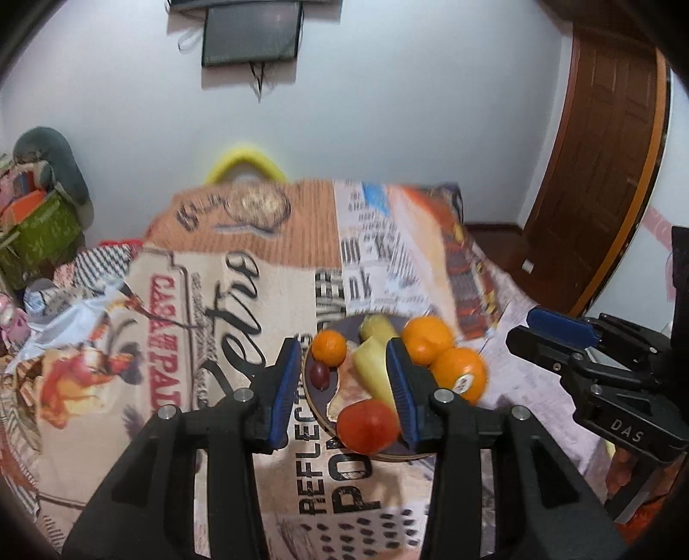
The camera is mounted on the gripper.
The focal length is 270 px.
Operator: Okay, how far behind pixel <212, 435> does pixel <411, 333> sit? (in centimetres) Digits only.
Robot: 22.5
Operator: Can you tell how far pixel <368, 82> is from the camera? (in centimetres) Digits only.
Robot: 97.6
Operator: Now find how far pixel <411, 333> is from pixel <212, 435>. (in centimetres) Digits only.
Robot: 25.1
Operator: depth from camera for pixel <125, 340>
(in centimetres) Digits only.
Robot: 21.8
